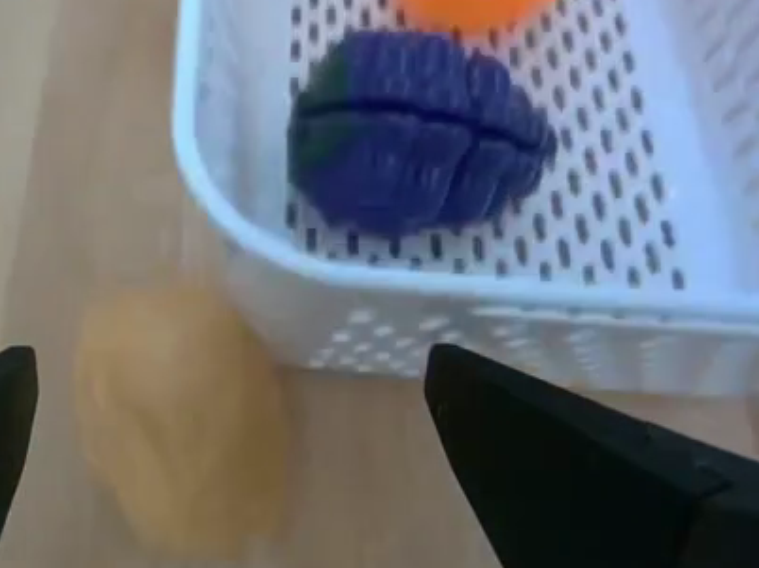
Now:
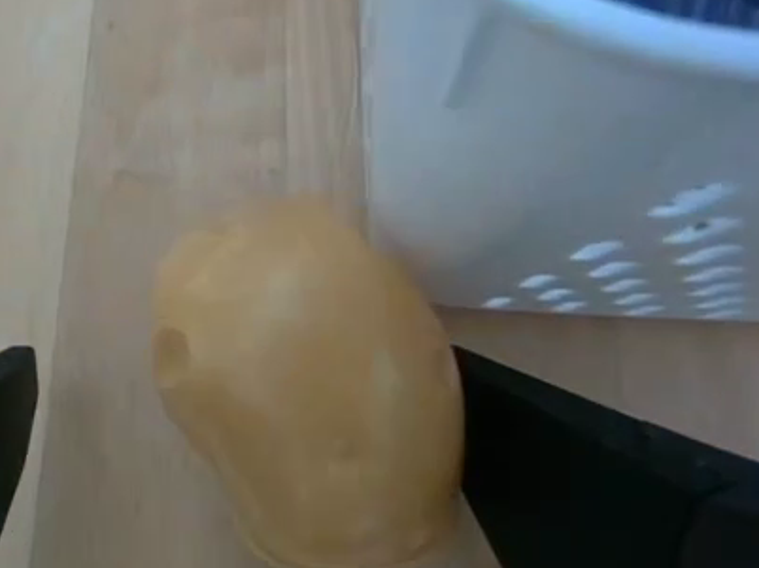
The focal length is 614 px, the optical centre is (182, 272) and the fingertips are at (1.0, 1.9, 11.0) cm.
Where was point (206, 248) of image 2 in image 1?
[116, 316]
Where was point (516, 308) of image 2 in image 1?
[332, 369]
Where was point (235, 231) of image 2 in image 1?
[135, 307]
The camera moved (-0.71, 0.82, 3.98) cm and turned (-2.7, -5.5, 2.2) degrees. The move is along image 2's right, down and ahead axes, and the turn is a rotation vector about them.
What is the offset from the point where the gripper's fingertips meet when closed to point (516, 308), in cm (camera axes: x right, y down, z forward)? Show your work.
In image 1: (332, 369)
Lens distortion: small
With the camera's turn undone = (332, 369) rotated by (2.7, 5.5, -2.2) degrees = (398, 335)
Shift in x = 398 - 516 = -118 px
Pixels from centre = 398 - 182 = 216 px
Depth = (focal length * move right - pixels from centre * move ahead) / shift = (614 * (-0.71) - 216 * 3.98) / (-118) = (-435.94 - 859.68) / (-118) = -1295.62 / (-118) = 11.0 cm
Right of the camera = (x - centre x) * depth / focal length = (516 - 182) * 11.0 / 614 = 6.0 cm
Down from the camera = (y - centre y) * depth / focal length = (308 - 272) * 11.0 / 614 = 0.6 cm
From the fingertips = (right, down, depth) - fingertips = (6.0, 0.6, 11.0) - (1.0, 1.9, 11.0) = (5.0, -1.3, 0.0) cm
Between the fingers? no
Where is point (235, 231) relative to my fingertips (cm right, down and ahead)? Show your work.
In image 1: (135, 307)
Lens distortion: small
With the camera's turn undone = (135, 307) rotated by (2.7, 5.5, -2.2) degrees = (195, 279)
Shift in y = 279 - 231 = 48 px
Pixels from centre = 279 - 272 = 7 px
Depth = (focal length * move down - pixels from centre * move ahead) / shift = (614 * 0.82 - 7 * 3.98) / 48 = (503.48 - 27.86) / 48 = 475.62 / 48 = 9.9 cm
Right of the camera = (x - centre x) * depth / focal length = (235 - 182) * 9.9 / 614 = 0.9 cm
Down from the camera = (y - centre y) * depth / focal length = (231 - 272) * 9.9 / 614 = -0.7 cm
From the fingertips = (right, down, depth) - fingertips = (0.9, -0.7, 9.9) - (1.0, 1.9, 11.0) = (-0.1, -2.6, -1.1) cm
Between the fingers? no
